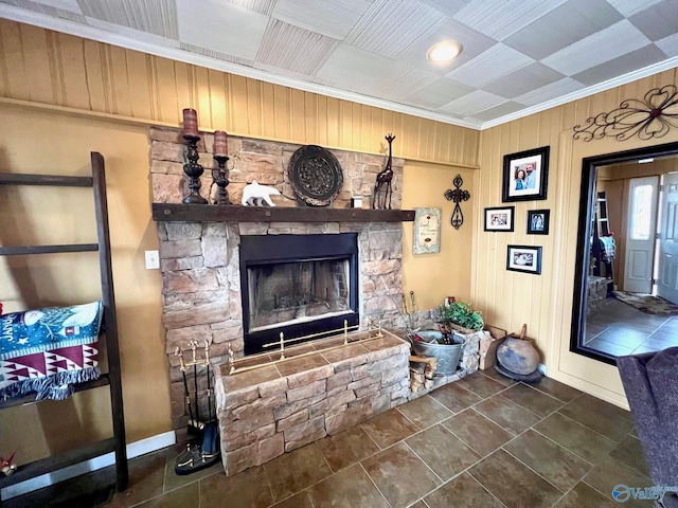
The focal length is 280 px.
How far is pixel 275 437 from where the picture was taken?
180 cm

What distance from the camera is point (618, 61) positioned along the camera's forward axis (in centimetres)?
191

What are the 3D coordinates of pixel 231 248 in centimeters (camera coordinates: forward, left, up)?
(200, 77, 4)

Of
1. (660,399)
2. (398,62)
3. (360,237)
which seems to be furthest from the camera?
(360,237)

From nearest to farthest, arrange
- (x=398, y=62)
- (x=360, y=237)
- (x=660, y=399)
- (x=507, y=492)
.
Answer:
(x=660, y=399) < (x=507, y=492) < (x=398, y=62) < (x=360, y=237)

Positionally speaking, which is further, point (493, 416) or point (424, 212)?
point (424, 212)

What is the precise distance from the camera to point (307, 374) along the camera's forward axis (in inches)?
74.0

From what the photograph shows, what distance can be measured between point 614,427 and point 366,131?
295 cm

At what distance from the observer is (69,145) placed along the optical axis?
5.22 ft

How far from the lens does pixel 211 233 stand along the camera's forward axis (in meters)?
1.92

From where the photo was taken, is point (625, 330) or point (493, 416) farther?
point (625, 330)

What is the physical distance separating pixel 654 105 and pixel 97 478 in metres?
4.43

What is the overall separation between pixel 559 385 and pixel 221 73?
3752 millimetres

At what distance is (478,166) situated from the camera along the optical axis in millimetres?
3172

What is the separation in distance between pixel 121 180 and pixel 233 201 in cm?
65

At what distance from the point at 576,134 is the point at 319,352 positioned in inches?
112

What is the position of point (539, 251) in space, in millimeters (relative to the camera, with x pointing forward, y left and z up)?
(2695, -1929, 25)

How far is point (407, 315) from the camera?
2.85m

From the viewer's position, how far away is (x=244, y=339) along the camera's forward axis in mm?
2096

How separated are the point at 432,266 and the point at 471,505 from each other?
1.98 metres

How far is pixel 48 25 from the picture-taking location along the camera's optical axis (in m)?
1.47

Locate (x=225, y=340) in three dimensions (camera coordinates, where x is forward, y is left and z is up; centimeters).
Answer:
(202, 82, -62)

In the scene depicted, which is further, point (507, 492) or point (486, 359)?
point (486, 359)
